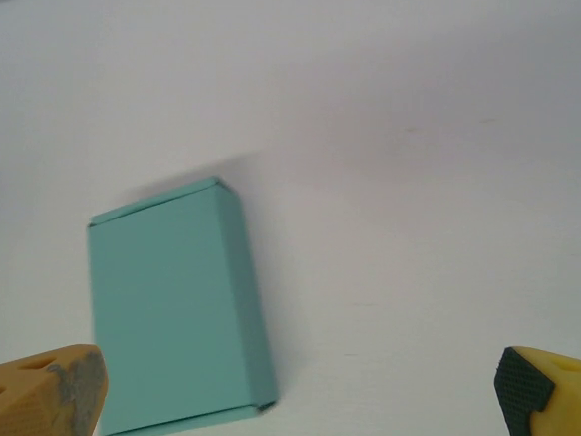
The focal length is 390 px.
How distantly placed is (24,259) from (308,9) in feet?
1.076

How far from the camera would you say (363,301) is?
0.834 ft

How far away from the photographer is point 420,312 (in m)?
0.243

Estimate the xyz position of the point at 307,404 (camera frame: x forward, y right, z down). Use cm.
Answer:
(24.7, 1.1, 11.9)

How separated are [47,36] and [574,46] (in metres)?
0.482

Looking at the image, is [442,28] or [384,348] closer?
[384,348]

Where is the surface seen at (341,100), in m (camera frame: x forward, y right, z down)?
(0.298, 0.039, -0.090)

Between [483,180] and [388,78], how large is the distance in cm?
10.4

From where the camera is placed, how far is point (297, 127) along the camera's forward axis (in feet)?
0.992

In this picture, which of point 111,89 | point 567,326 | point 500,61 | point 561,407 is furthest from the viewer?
point 111,89

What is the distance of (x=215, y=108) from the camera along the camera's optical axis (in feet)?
1.079

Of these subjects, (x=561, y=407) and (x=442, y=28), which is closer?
(x=561, y=407)

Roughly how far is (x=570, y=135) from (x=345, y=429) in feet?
0.773

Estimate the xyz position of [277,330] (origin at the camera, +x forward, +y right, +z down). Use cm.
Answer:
(26.5, -0.9, 7.7)

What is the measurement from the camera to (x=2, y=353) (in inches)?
12.69

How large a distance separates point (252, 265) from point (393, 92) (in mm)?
165

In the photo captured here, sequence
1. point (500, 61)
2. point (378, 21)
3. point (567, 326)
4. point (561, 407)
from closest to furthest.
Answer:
point (561, 407) < point (567, 326) < point (500, 61) < point (378, 21)

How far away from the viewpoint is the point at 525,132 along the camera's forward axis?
0.833 ft

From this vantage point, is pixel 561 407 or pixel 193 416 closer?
pixel 561 407

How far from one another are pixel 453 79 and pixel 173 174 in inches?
8.96

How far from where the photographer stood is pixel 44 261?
336 millimetres

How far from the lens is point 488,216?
0.809 ft

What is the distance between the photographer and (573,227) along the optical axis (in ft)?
0.758
